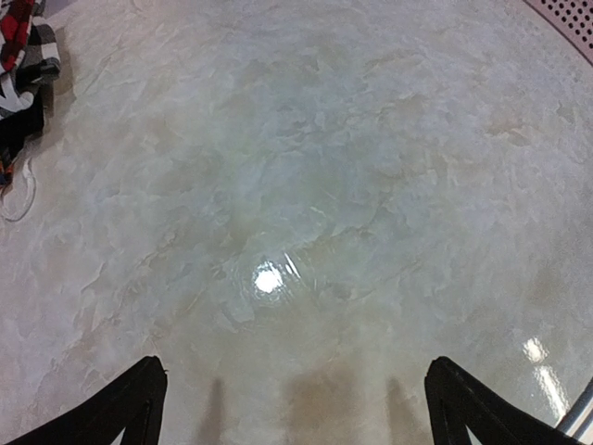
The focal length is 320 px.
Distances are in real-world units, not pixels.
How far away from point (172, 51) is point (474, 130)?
0.914 feet

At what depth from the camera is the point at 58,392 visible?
0.15 meters

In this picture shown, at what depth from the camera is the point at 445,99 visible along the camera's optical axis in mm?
236

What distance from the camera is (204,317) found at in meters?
0.17

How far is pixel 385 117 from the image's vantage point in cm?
22.5

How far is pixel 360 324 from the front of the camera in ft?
0.56

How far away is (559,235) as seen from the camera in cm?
19.1

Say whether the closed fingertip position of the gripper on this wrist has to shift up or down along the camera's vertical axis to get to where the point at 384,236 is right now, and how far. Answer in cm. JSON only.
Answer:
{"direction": "up", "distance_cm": 4.1}

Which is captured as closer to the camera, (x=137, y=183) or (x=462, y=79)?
(x=137, y=183)

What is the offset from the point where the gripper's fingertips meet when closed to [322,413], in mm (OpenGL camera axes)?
(16, -56, -60)

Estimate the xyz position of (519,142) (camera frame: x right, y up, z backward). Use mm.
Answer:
(197, 66, -223)

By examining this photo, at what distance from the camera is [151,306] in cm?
17.3

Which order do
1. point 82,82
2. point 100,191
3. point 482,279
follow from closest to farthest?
1. point 482,279
2. point 100,191
3. point 82,82

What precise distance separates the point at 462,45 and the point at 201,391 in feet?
1.25

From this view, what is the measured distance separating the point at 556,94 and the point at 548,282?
0.23m

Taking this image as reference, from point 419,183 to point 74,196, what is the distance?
25.3 centimetres

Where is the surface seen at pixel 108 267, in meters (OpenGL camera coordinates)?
(-0.121, -0.033, -0.181)

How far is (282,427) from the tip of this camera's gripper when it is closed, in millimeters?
86

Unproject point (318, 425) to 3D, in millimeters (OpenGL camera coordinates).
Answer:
(13, -116, -149)

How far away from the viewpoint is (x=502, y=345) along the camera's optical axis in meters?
0.16

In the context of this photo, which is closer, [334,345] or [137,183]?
[334,345]

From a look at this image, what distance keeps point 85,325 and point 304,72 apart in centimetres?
24.9

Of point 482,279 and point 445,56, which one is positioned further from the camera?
point 445,56

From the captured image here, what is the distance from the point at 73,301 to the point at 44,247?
53mm

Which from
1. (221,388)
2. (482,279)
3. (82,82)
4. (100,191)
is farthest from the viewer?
(82,82)

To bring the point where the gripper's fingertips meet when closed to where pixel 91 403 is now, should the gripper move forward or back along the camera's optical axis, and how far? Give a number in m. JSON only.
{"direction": "back", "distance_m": 0.033}

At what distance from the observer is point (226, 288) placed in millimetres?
178
